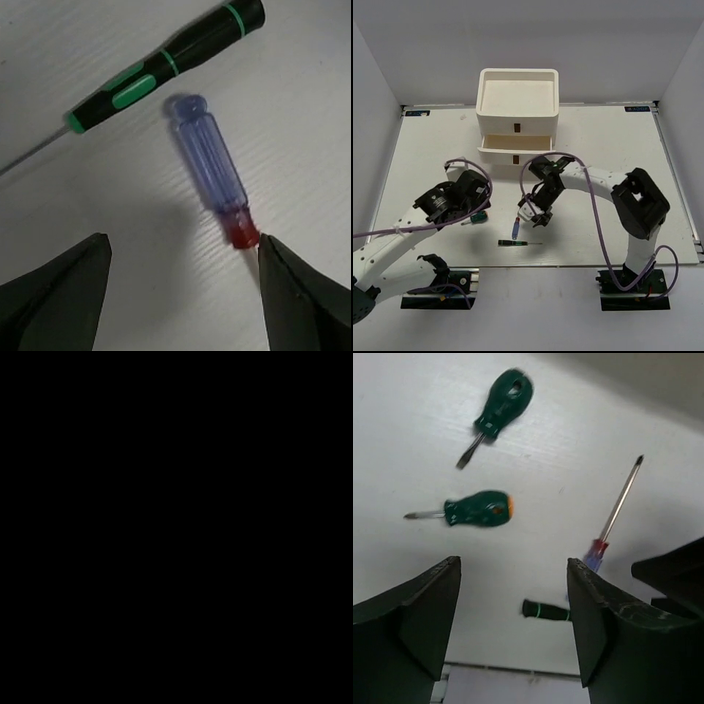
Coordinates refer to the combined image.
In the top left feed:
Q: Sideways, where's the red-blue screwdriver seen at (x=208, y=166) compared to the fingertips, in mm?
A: right by 10 mm
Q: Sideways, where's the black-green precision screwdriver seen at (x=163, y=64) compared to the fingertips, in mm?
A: left by 10 mm
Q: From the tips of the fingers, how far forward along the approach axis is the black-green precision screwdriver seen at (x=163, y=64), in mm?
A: 74 mm
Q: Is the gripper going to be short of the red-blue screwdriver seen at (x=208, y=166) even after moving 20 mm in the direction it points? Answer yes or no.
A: yes
